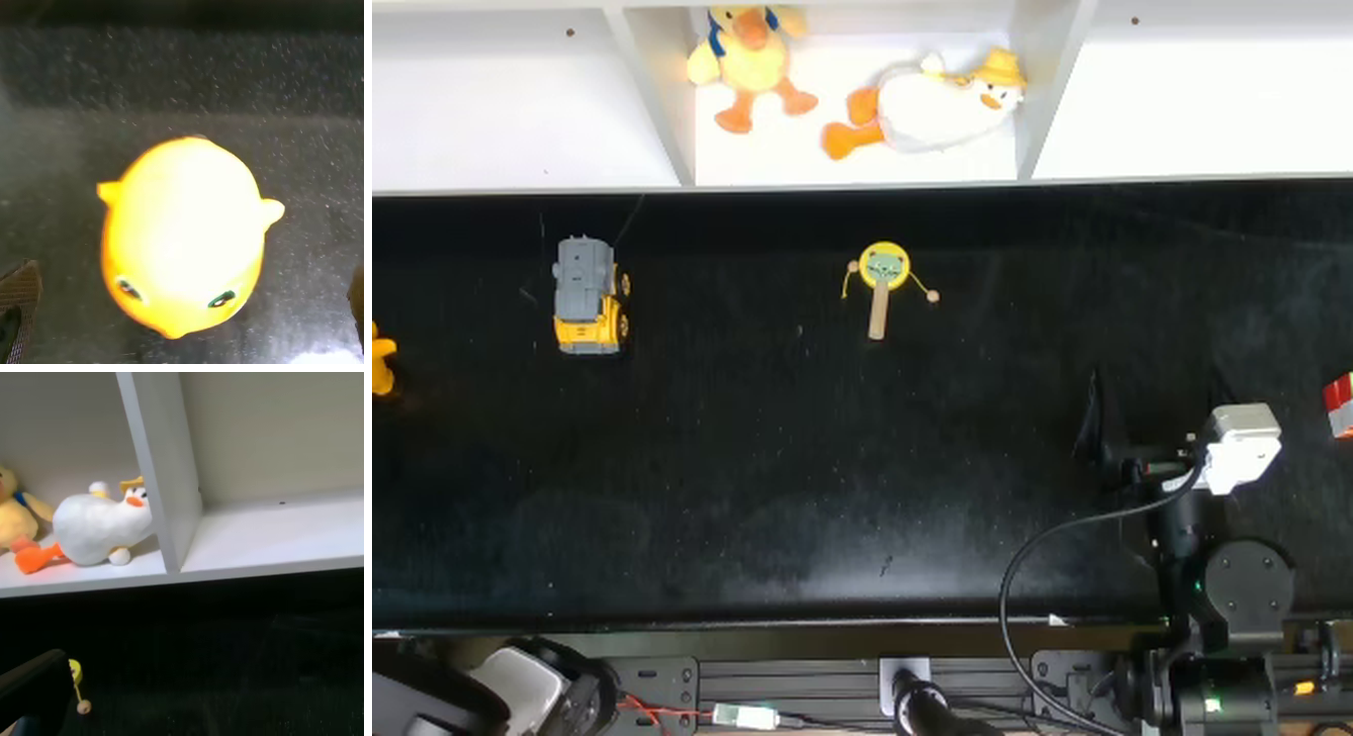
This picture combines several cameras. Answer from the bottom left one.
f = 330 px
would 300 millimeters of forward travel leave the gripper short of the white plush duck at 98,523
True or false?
False.
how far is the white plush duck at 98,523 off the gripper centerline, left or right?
Left by 13.4 centimeters.
